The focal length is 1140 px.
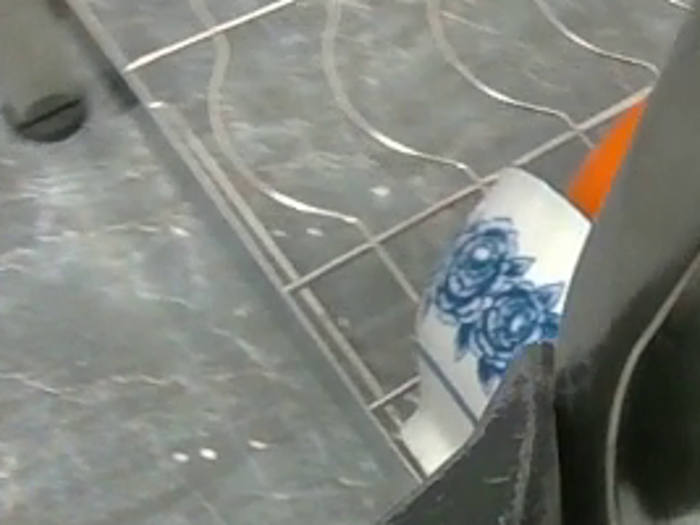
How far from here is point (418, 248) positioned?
0.382m

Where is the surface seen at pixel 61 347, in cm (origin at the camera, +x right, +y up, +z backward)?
(-7.9, -2.4, -36.3)

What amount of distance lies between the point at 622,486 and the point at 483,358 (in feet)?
0.501

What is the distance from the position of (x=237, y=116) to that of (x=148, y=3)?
0.053m

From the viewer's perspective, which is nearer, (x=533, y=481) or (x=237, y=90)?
(x=533, y=481)

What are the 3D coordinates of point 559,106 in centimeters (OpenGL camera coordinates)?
(7.5, 5.7, -40.8)

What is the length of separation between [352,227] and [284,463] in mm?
80

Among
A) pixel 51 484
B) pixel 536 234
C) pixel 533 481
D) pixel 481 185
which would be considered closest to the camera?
pixel 533 481

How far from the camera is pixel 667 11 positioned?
1.410 ft

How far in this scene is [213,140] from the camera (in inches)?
15.54

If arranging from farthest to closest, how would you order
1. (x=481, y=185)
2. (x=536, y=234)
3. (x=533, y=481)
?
(x=481, y=185) > (x=536, y=234) > (x=533, y=481)

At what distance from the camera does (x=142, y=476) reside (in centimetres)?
34.8

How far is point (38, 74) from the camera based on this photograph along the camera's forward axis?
1.207 feet

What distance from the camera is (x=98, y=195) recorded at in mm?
385

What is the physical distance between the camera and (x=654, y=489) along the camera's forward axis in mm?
94

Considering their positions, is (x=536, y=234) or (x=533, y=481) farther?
(x=536, y=234)

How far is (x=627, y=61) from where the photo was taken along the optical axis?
41.8cm

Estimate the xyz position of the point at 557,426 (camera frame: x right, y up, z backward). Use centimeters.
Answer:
(2.2, -1.7, -11.9)

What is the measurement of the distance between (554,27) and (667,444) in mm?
339

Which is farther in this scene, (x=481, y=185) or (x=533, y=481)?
(x=481, y=185)

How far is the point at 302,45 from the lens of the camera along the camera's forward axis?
0.413 meters

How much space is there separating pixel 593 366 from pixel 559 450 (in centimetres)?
1.4

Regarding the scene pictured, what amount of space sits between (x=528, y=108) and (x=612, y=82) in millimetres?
35
